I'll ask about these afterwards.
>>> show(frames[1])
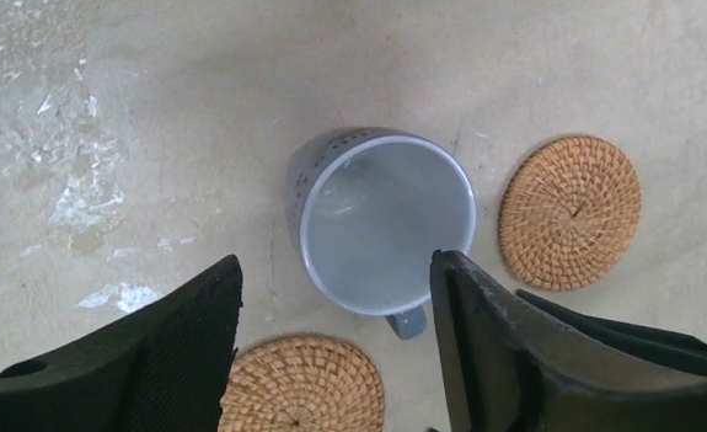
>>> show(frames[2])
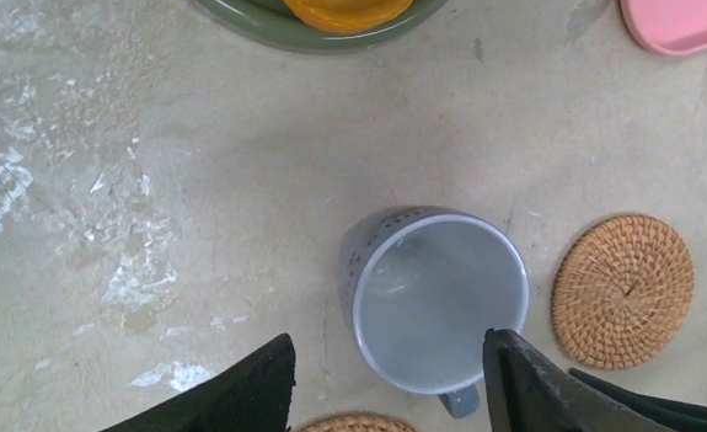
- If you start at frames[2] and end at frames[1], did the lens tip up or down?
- down
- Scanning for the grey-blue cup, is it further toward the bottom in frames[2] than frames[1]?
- yes
